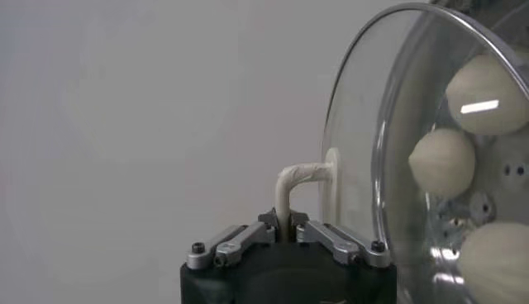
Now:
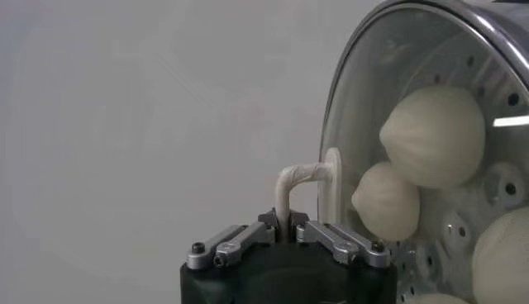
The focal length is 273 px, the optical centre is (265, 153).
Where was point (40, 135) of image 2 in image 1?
[118, 105]
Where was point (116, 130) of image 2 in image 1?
[182, 105]
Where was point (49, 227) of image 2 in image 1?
[114, 188]
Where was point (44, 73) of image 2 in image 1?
[128, 52]
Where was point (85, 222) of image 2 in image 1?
[146, 187]
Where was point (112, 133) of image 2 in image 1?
[178, 108]
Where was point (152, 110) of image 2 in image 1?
[215, 90]
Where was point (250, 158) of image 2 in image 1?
[299, 139]
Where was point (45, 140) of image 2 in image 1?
[121, 110]
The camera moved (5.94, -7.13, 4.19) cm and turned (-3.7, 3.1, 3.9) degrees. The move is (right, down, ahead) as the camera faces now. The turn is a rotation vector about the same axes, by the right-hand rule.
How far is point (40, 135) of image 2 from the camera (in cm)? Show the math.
Same point in image 1: (118, 105)
Lens distortion: small
Without the rotation = (118, 105) rotated by (3.7, -3.1, -3.9) degrees = (93, 96)
Shift in x = 93 − 40 = 53 px
Pixels from centre = 93 − 265 = -172 px
Depth = (focal length × move right − pixels from centre × move ahead) ÷ shift = (273 × 5.94 − (-172) × 4.19) ÷ 53 = (1621.62 − (-720.68)) ÷ 53 = 2342.3 ÷ 53 = 44.2 cm
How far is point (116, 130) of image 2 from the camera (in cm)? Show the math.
Same point in image 1: (182, 105)
Lens distortion: small
Without the rotation = (182, 105) rotated by (3.7, -3.1, -3.9) degrees = (161, 92)
Shift in x = 161 − 116 = 45 px
Pixels from centre = 161 − 265 = -104 px
Depth = (focal length × move right − pixels from centre × move ahead) ÷ shift = (273 × 5.94 − (-104) × 4.19) ÷ 45 = (1621.62 − (-435.76)) ÷ 45 = 2057.38 ÷ 45 = 45.7 cm
